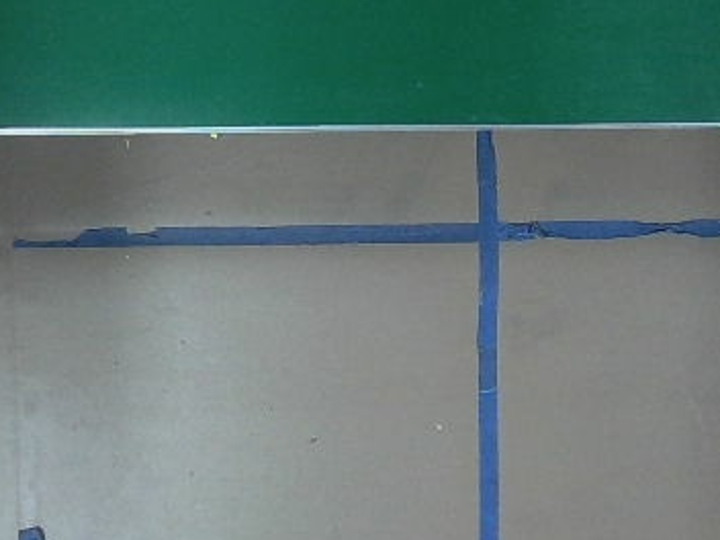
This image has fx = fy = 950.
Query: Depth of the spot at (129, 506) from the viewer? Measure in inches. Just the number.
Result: 20.4
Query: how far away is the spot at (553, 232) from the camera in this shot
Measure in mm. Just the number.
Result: 500
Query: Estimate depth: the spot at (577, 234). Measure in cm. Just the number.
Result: 50.0
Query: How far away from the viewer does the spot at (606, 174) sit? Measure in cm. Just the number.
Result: 49.7
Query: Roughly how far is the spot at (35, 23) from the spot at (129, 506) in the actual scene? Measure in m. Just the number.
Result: 0.256
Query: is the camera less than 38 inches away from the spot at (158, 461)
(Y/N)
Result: Y
